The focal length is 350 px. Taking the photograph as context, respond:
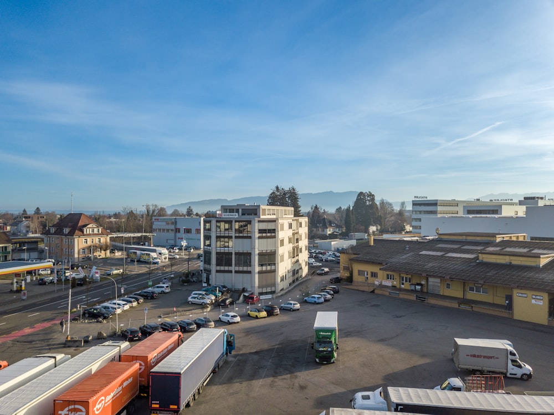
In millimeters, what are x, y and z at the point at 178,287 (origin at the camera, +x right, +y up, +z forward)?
(-17204, -13879, 61219)

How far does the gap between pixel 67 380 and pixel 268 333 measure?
1953 cm

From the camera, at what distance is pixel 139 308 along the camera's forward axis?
1838 inches

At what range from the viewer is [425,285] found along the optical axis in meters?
48.8

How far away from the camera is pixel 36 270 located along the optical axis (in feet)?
239

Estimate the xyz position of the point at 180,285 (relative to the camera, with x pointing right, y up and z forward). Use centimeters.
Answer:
(-1708, -1388, 6253)

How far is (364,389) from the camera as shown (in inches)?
894

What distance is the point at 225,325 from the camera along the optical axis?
3903 centimetres

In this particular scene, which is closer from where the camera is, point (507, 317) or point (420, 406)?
point (420, 406)

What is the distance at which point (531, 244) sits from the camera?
47438mm

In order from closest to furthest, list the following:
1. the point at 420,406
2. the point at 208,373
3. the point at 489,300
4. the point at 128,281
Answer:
the point at 420,406, the point at 208,373, the point at 489,300, the point at 128,281

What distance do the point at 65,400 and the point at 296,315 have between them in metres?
28.8

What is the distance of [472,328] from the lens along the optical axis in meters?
34.8

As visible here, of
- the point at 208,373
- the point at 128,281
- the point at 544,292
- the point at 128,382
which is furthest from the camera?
the point at 128,281

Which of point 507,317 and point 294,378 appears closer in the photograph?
point 294,378

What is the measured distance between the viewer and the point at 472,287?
4381cm

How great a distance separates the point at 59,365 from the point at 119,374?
6114mm

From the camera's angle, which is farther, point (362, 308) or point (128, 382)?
point (362, 308)

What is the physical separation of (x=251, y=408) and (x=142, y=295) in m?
36.9

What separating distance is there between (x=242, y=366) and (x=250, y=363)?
2.58ft

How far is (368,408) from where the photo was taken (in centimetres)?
1923

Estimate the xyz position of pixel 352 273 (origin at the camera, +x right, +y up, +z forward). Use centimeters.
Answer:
(1326, -1156, 6172)

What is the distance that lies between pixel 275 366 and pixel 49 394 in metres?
14.7
